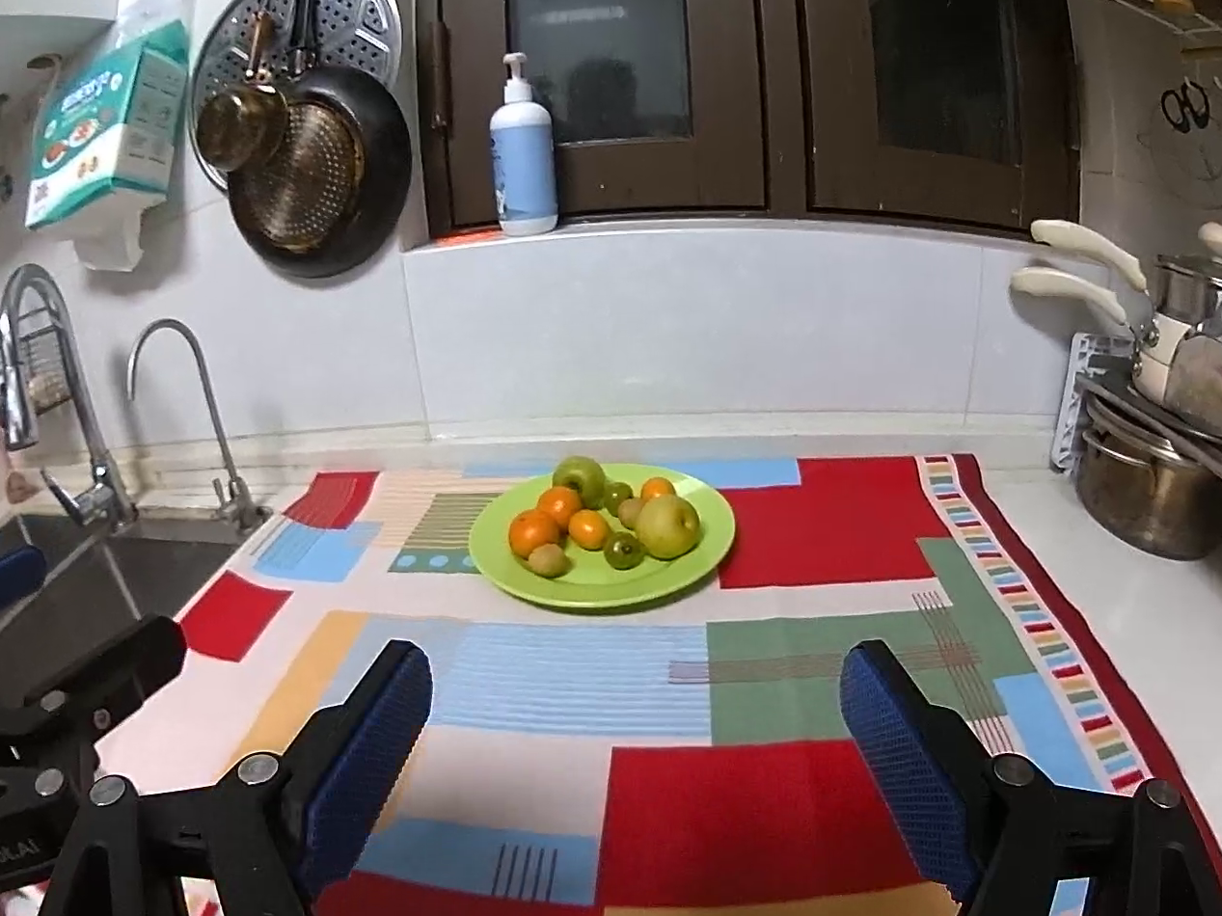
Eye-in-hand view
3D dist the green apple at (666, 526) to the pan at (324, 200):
44.1 centimeters
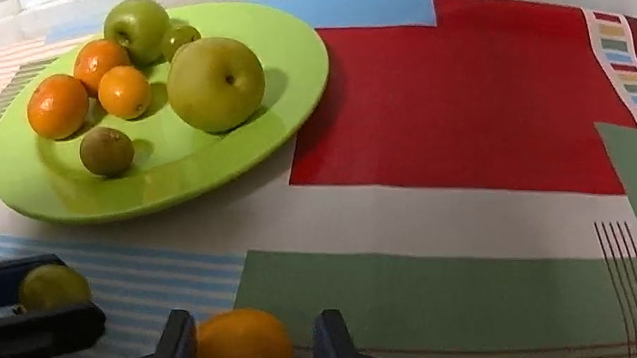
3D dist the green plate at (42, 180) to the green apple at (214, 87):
10.7 centimeters
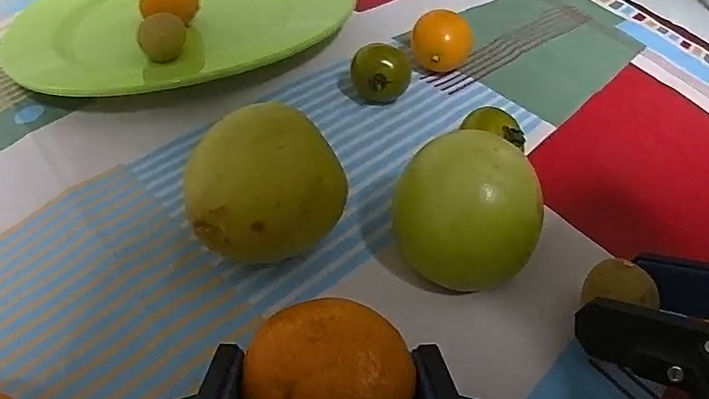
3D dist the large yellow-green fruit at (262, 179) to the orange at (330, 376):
5.9 centimeters
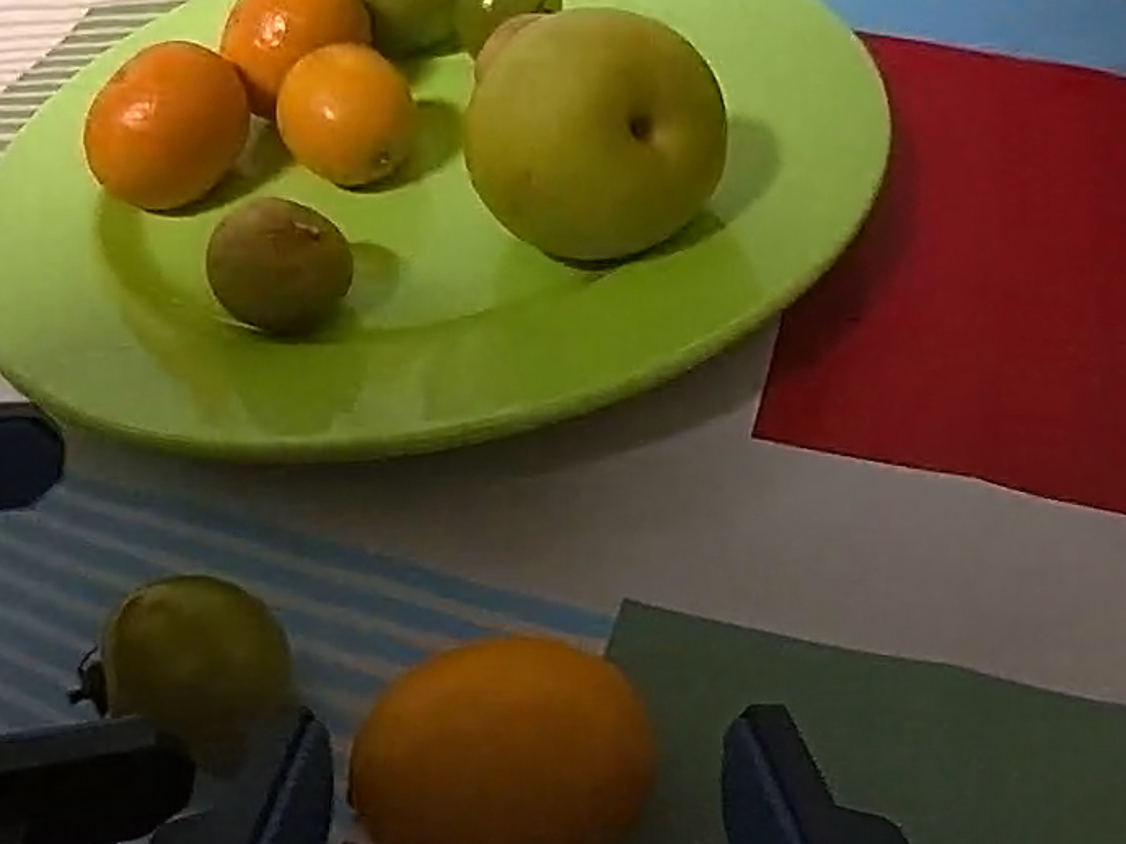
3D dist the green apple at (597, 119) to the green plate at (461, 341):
4.6 centimeters
